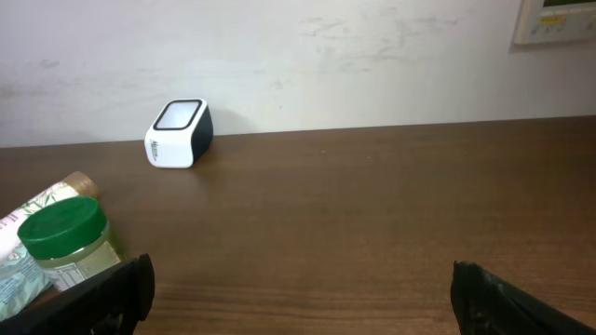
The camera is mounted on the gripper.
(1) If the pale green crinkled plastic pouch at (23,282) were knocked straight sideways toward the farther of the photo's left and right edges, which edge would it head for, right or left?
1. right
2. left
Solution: 1. right
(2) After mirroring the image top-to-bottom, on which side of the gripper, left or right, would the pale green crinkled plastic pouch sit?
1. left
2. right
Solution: 1. left
